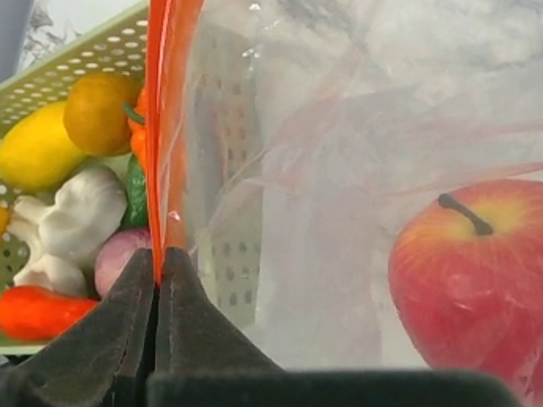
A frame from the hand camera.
<question>is the unsealed zipper at 187,3 nearer to camera compared to the surface at 121,34</question>
<answer>yep</answer>
<question>distance from camera to the surface at 7,124, in mm? A rough figure will do. Just the number.</question>
<answer>539</answer>
<question>how far away is the surface at 78,270 from the camera in this shot
In mm, please. A rough figure will do. Just the number.</question>
<answer>453</answer>
<question>Who is nearer to the camera, the surface at 231,353 or the surface at 122,127?</question>
<answer>surface at 231,353</answer>
<question>The surface at 122,127 to the unsealed zipper at 187,3, how far, in mm? A rough figure will do. Just the number.</question>
<answer>305</answer>
